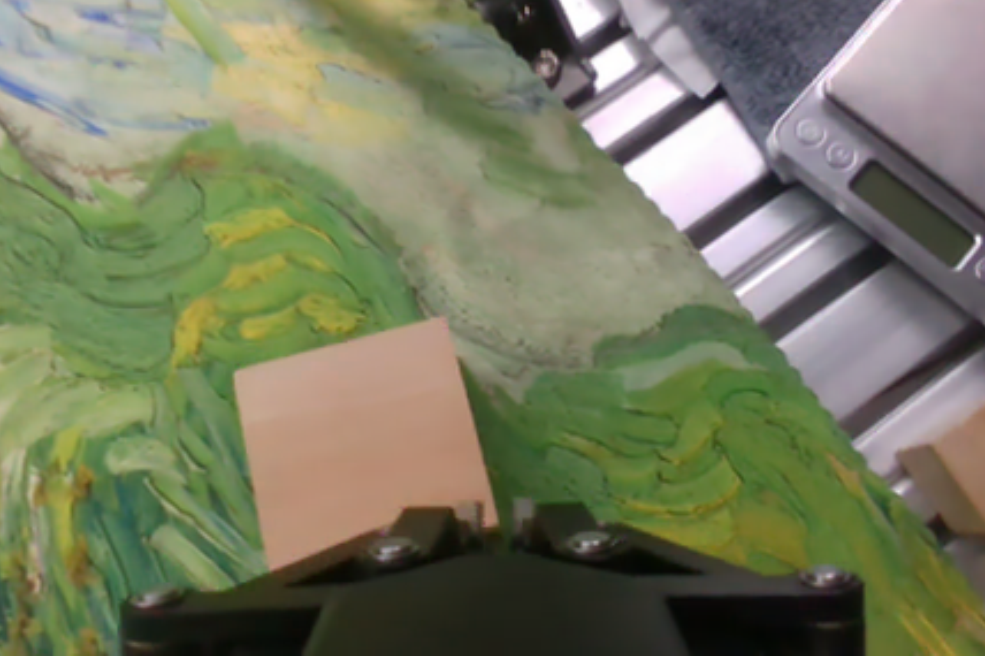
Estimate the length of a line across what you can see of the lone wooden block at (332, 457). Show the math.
Physical size ≈ 6.0 cm
Edge pixels: (252, 478), (472, 421)
Apparent size = sqrt((472 - 252)^2 + (478 - 421)^2) = 227 px
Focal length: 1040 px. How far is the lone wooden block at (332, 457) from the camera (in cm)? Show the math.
Distance from the camera = focal length * physical size / apparent size = 1040 * 6.0 / 227 = 27.5 cm
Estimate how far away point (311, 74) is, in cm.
36.3
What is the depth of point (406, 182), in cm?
35.5
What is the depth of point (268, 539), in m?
0.271
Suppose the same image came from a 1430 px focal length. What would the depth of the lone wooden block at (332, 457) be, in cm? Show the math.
Distance from the camera = focal length * physical size / apparent size = 1430 * 6.0 / 227 = 37.8 cm
